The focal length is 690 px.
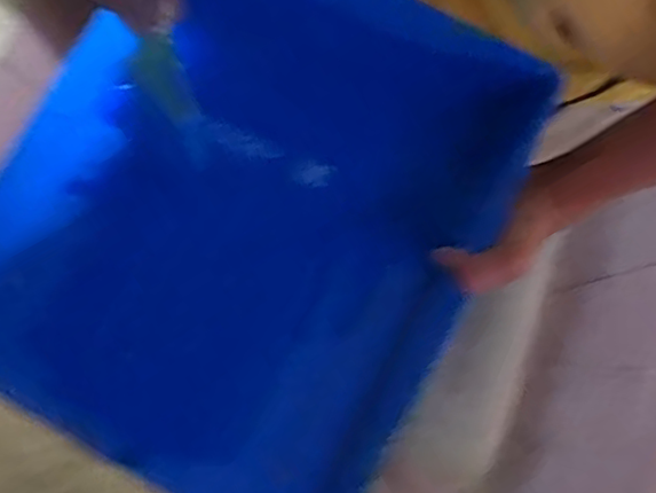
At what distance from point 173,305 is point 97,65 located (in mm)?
163

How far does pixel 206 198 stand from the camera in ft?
1.52

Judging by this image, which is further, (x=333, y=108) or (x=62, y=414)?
(x=333, y=108)

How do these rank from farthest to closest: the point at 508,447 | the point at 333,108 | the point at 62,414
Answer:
the point at 508,447
the point at 333,108
the point at 62,414

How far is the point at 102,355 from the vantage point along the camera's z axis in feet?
1.41

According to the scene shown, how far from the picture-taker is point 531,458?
1.60m

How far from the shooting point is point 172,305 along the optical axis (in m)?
0.45

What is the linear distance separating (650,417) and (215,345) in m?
0.91

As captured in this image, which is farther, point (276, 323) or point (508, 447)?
point (508, 447)

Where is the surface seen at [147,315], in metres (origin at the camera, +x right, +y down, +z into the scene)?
(-0.114, 0.043, 0.442)

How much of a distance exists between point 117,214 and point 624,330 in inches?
41.17

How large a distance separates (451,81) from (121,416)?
0.29 m

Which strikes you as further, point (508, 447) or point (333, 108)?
point (508, 447)

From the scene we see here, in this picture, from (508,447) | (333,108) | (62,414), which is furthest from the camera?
(508,447)

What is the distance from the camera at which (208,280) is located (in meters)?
0.45

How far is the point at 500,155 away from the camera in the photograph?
0.43 metres

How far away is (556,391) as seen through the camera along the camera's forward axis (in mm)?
1585

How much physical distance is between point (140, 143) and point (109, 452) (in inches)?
7.62

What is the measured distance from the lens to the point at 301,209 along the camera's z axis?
45.9 cm

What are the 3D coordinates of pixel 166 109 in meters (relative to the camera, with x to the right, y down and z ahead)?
(-0.108, -0.092, 0.462)

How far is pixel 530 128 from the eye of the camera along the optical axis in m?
0.43

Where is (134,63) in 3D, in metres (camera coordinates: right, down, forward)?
(-0.128, -0.121, 0.454)

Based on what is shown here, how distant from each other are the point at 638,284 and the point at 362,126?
0.91 meters
